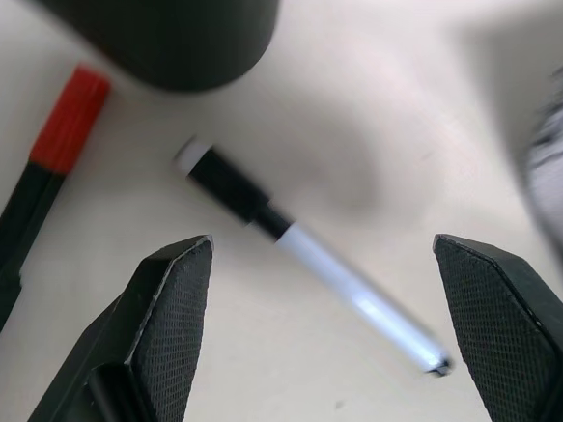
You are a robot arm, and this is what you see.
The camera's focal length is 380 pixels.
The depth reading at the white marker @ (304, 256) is 12.8 cm.
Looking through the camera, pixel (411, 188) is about 13.0 cm away.
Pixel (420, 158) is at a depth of 13.0 cm.
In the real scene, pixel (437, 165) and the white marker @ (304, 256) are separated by 5.5 cm, point to point.
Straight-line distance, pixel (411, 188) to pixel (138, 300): 9.7 cm.
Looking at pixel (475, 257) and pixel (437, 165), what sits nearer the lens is pixel (475, 257).
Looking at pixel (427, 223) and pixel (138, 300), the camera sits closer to pixel (138, 300).
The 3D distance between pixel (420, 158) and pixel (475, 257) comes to 5.7 cm.
